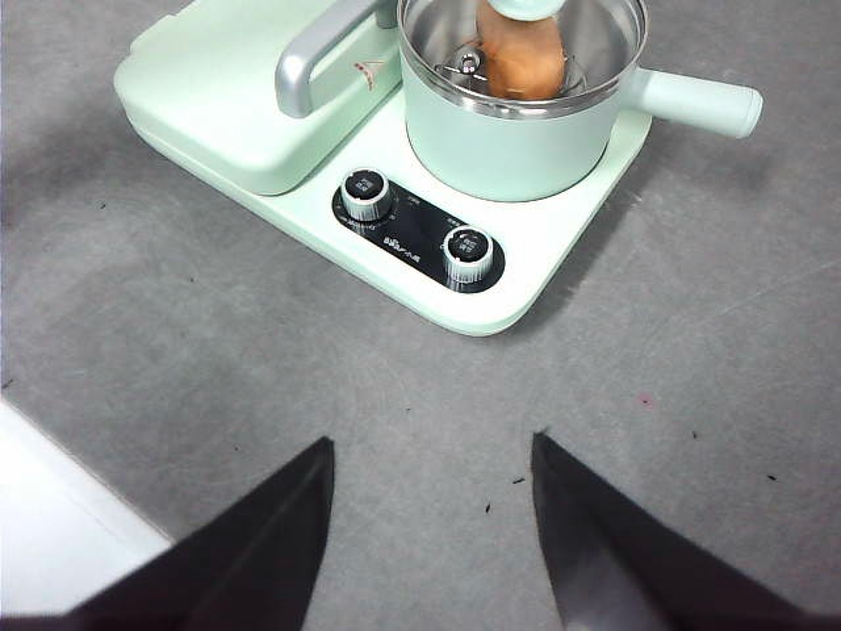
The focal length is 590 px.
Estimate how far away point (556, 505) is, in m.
0.101
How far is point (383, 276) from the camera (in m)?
0.399
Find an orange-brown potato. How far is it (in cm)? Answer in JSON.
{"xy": [526, 59], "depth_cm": 37.3}
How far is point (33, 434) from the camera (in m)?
0.405
